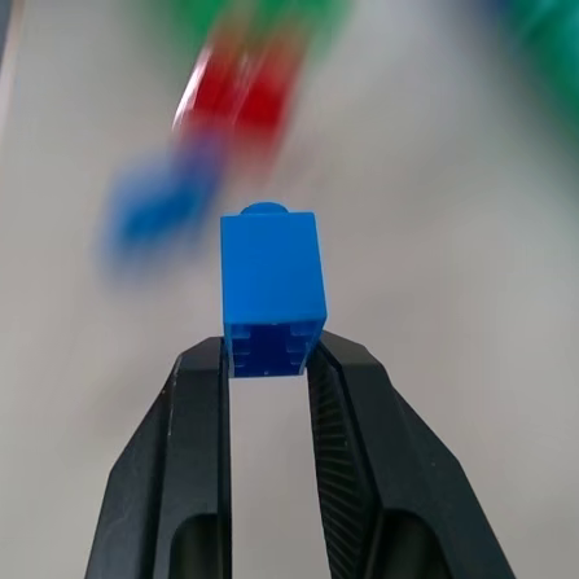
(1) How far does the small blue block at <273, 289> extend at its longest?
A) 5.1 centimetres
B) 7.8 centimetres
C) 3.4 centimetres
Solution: C)
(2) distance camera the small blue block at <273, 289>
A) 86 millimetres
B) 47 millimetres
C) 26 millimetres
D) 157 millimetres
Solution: A)
